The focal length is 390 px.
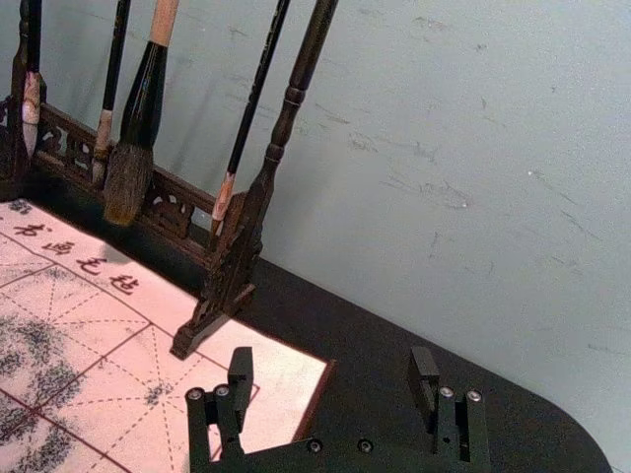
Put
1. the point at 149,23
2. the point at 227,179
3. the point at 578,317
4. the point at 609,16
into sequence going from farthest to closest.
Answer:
the point at 149,23 > the point at 578,317 > the point at 609,16 > the point at 227,179

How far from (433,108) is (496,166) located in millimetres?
78

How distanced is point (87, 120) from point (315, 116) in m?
0.291

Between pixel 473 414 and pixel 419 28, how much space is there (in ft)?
1.063

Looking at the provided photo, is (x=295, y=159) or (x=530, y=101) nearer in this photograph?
(x=530, y=101)

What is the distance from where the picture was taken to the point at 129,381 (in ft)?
0.844

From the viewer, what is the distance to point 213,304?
29.6 cm

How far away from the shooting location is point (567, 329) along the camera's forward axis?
383mm

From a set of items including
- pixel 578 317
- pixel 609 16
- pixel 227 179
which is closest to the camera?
pixel 227 179

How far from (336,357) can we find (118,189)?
0.229 m

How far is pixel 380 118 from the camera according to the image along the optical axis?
371mm

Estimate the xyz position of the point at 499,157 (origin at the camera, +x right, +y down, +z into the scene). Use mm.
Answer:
(170, -73, 352)

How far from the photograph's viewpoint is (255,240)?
305 millimetres

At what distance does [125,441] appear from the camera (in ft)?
0.736

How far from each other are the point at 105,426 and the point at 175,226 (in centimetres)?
15.3

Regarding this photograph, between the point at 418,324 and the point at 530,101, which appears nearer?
the point at 530,101

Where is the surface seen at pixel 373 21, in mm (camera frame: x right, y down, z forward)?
(54, -195, 348)

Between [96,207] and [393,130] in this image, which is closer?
[393,130]

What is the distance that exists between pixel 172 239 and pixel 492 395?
0.338 m

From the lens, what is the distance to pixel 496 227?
0.372 meters

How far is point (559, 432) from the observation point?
1.206 ft

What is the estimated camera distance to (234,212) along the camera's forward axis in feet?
0.946

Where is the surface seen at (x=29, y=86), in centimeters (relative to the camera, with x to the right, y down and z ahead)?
(-23.7, -12.6, 32.1)
